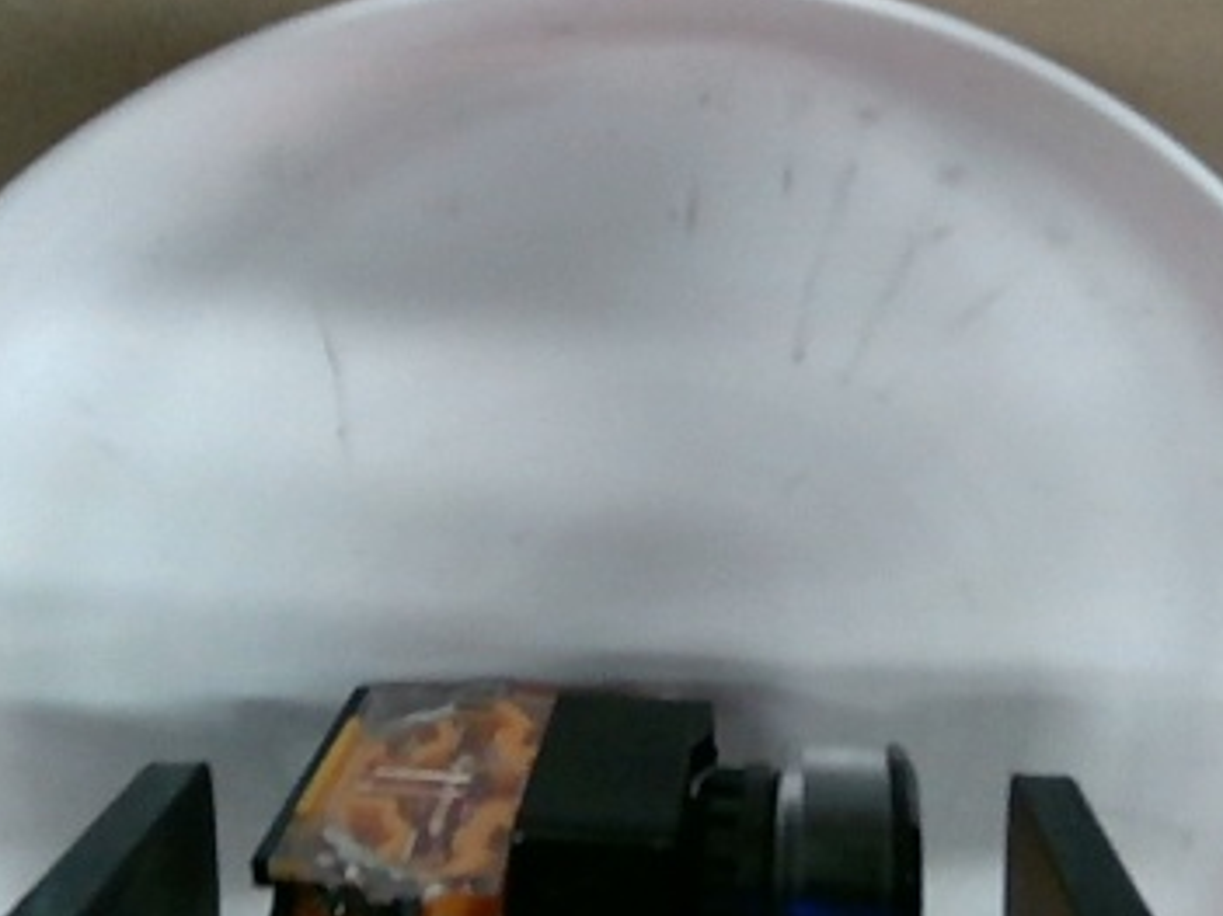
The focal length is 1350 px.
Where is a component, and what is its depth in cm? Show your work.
Pixel: (506, 865)
Edge pixels: (273, 896), (918, 896)
Size in the image = 918 − 273 = 645 px
Real size ≈ 6.5 cm
Depth = focal length × real size / size in the image = 1350 × 6.5 / 645 = 13.6 cm
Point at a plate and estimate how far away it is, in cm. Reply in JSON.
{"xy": [740, 336], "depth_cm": 15.4}
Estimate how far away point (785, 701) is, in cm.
16.8
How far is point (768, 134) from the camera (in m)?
0.146
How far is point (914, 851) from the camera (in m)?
0.140
